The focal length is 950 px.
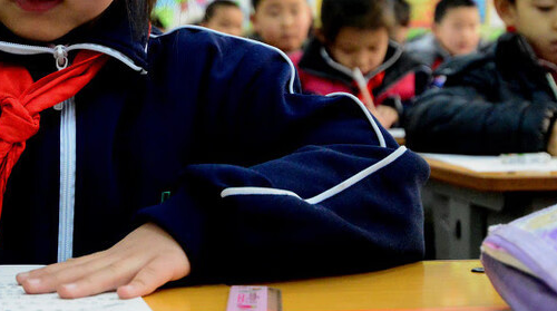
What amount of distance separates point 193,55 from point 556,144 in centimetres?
126

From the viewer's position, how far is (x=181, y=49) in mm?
1038

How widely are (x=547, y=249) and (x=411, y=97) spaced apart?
9.10 feet

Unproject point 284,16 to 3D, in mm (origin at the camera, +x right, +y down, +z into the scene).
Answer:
(24, -545, 3729)

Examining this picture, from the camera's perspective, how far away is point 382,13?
3.21 metres

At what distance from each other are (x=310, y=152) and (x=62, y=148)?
0.25m

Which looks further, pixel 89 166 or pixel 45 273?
pixel 89 166

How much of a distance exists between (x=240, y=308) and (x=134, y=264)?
99 millimetres

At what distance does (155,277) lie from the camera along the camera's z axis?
2.33 ft

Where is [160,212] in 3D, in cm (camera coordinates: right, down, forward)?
(-10, 5, 78)

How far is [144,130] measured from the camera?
98 centimetres

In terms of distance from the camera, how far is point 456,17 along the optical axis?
507cm

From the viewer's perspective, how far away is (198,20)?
18.1ft

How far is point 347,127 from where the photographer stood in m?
0.94

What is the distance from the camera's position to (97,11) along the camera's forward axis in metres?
0.93

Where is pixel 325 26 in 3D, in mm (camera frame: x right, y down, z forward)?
(158, -439, 3256)

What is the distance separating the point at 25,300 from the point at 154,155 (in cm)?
34

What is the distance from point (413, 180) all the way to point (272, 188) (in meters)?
0.16

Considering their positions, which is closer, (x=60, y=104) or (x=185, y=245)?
(x=185, y=245)

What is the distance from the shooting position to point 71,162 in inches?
36.7
